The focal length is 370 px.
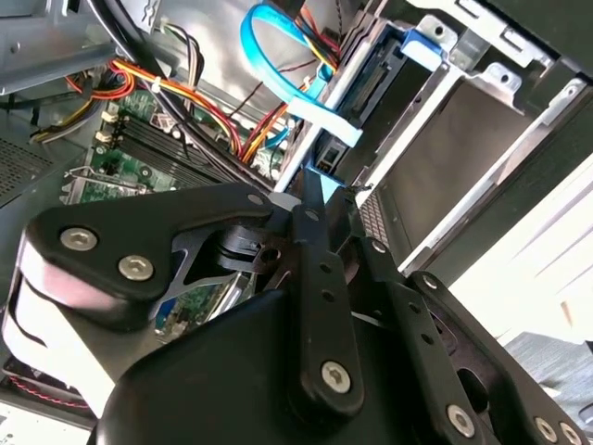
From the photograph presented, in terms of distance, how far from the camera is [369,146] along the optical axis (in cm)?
17.9

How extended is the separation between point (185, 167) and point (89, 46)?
119mm

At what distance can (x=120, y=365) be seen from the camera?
0.064 meters

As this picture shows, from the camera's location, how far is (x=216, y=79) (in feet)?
1.043

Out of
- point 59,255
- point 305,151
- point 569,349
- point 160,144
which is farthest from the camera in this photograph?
point 569,349

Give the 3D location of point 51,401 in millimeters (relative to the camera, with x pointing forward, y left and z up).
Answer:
(291, 196, -146)

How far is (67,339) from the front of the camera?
68 mm

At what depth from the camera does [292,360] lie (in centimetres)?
6.7

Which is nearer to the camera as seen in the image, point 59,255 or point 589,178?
point 59,255

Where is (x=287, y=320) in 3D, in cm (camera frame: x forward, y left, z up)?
(7.9, 0.2, -2.2)

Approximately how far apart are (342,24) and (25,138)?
288 mm

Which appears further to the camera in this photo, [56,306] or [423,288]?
[423,288]

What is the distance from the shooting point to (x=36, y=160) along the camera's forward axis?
306 mm

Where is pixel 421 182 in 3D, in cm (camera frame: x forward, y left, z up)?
(27.7, -9.5, 2.9)

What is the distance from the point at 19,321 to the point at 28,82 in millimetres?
174

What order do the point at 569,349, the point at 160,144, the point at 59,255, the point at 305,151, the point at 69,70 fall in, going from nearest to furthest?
1. the point at 59,255
2. the point at 305,151
3. the point at 69,70
4. the point at 160,144
5. the point at 569,349

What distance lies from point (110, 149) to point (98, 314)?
11.66 inches

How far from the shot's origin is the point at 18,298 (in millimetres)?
75

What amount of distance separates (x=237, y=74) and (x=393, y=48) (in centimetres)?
18.9

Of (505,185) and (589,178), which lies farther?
(589,178)

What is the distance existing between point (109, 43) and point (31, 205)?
14.4 centimetres

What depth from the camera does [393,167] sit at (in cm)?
34.1

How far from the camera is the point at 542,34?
0.133m
